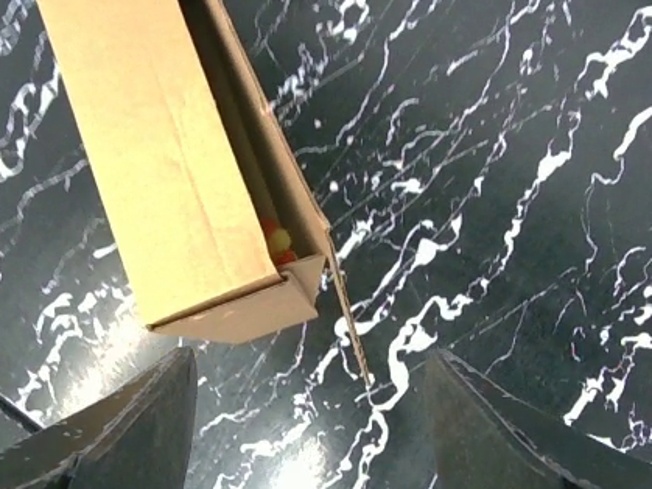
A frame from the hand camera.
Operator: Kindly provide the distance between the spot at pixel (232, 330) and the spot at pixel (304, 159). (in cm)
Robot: Approx. 15.5 centimeters
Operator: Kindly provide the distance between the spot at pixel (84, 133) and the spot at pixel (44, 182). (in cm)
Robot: Approx. 21.6 centimeters
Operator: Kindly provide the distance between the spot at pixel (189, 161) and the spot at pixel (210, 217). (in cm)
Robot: Approx. 2.6 centimeters
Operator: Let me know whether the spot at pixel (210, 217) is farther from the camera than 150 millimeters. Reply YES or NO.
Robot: YES
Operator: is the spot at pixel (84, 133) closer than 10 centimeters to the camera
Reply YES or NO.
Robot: NO
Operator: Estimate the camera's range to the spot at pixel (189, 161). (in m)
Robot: Approx. 0.254 meters
